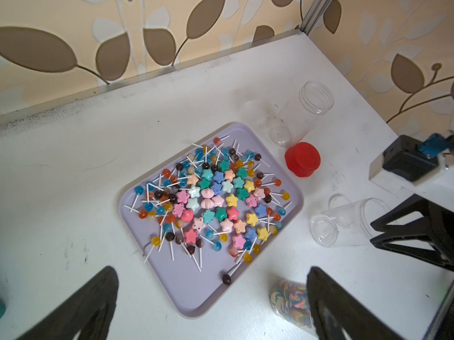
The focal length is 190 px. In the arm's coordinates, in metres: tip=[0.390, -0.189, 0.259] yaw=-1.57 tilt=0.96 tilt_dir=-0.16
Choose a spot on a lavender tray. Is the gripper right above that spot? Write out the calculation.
Lavender tray: at (193, 288)
Where the gripper would land: (181, 274)
Gap right in the picture ≈ 0.021 m
Gap up in the picture ≈ -0.019 m
Picture right, in the arm's axes = (cos(yaw), sin(yaw)) = (cos(-1.57), sin(-1.57)) = (0.001, -1.000)
Picture up, in the arm's axes = (-sin(yaw), cos(yaw)) = (1.000, 0.001)
Move = gap right * picture right + gap up * picture up = 0.021 * (0.001, -1.000) + (-0.019) * (1.000, 0.001) = (-0.019, -0.021) m
Goal = tip + move = (0.390, -0.189) + (-0.019, -0.021) = (0.371, -0.210) m
Length of the move = sqrt((-0.019)^2 + (-0.021)^2) = 0.028 m
Lined up (within 0.02 m)? 0.028 >= 0.02, so no
